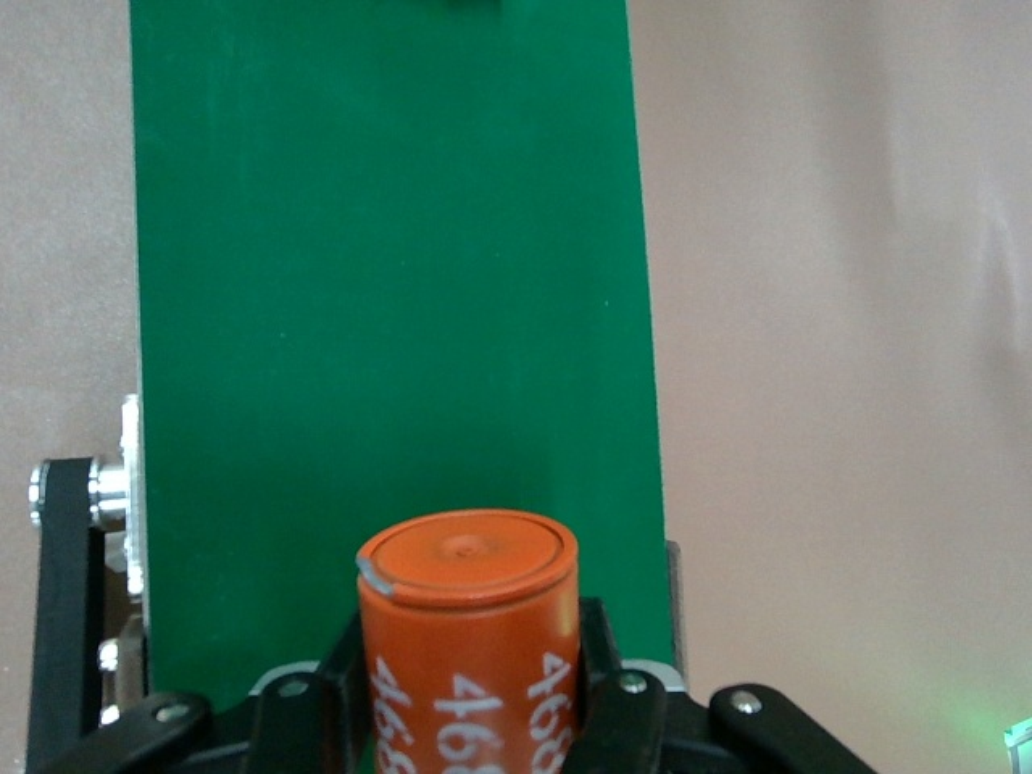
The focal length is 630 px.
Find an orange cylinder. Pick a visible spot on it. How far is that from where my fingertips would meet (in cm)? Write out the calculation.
Where the fingertips would meet: pixel (481, 630), depth: about 16.4 cm
Orange cylinder: pixel (470, 637), depth: about 10.7 cm
Ahead = object depth - fingertip depth = 10.7 - 16.4 = -5.7 cm
Right of the fingertips: about 0.2 cm
Down from the fingertips: about -2.1 cm
Distance = sqrt(ahead^2 + right^2 + down^2) = sqrt((-5.7)^2 + 0.2^2 + (-2.1)^2) = 6.1 cm
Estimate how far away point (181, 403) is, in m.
0.150
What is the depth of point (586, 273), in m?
0.200
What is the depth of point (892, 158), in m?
0.397
